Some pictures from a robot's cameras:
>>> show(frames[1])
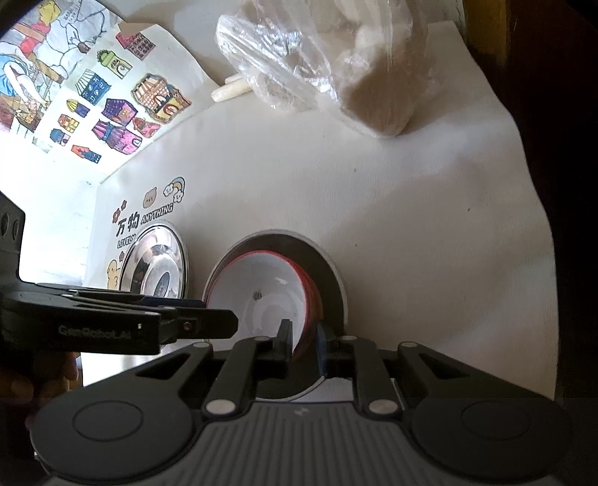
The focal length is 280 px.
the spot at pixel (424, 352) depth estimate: 0.081 metres.
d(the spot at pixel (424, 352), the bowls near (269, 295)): 0.104 metres.
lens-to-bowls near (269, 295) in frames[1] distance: 0.165 metres.
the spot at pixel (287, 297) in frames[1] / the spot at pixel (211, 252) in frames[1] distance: 0.163 metres.
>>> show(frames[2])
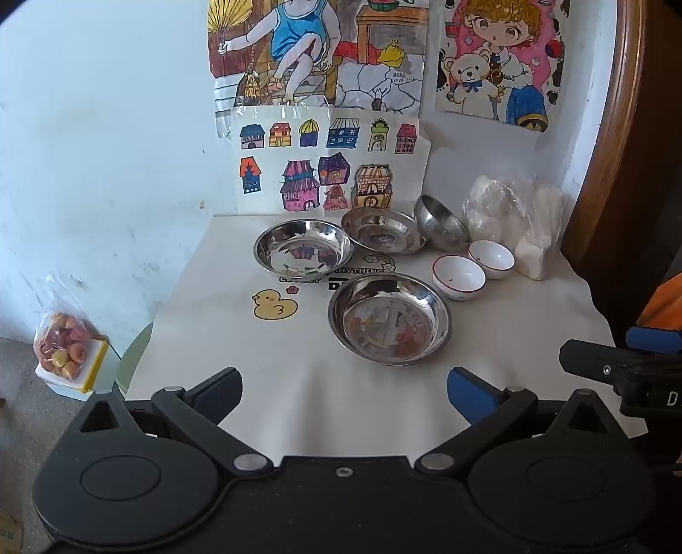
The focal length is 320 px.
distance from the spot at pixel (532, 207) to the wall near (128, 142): 0.811 metres.
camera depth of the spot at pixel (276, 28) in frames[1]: 0.163 metres.
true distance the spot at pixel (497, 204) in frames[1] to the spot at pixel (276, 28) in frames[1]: 0.219 metres.
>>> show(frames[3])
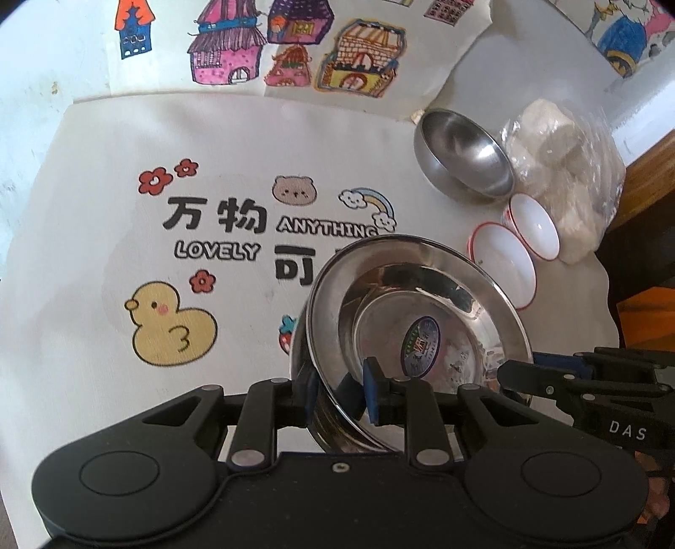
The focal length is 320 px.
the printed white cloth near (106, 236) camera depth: 0.197 metres.
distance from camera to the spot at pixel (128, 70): 0.213 metres.
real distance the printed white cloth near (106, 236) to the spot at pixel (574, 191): 0.481 metres.
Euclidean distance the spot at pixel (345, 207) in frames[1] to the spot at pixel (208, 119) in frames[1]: 0.289 metres.
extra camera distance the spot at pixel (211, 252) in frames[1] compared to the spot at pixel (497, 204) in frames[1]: 0.122 metres.
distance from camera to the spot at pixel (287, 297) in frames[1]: 0.158 metres.
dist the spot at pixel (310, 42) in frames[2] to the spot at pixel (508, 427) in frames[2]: 0.590 metres.
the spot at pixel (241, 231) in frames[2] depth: 0.593 metres.
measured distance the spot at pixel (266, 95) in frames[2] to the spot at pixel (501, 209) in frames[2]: 0.469 metres.
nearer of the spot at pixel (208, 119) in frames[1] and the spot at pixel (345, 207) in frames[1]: The spot at pixel (345, 207) in frames[1].
